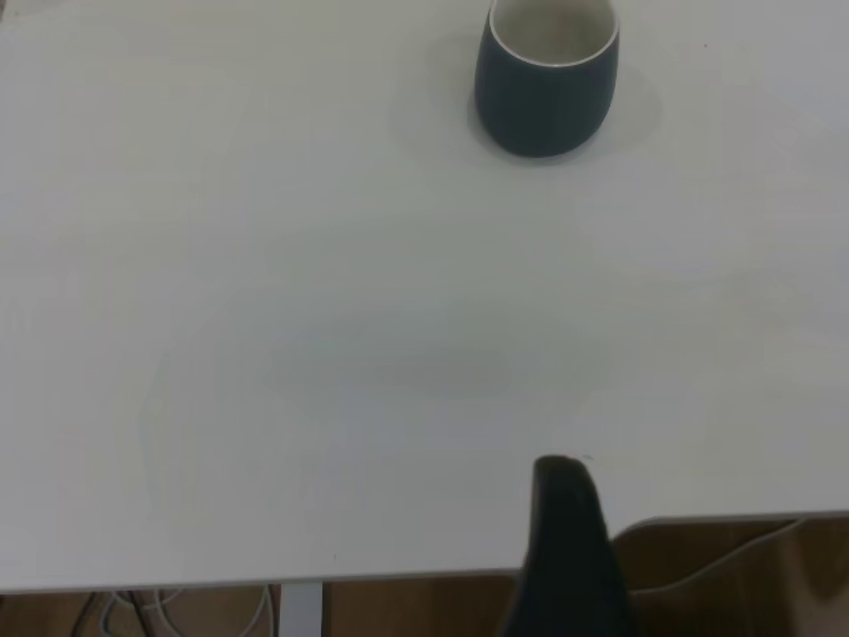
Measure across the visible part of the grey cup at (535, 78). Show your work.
True size: about 8.8 cm
Edges: (475, 78), (616, 78)
Size in pixels = 616 - 475 = 141 px
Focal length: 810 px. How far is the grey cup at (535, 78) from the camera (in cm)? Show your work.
Depth = focal length * true size / size in pixels = 810 * 8.8 / 141 = 50.6 cm
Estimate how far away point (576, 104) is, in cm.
50.3
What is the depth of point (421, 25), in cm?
61.1
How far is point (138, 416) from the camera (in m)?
0.483
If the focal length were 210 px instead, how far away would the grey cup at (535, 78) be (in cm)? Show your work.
Depth = focal length * true size / size in pixels = 210 * 8.8 / 141 = 13.1 cm
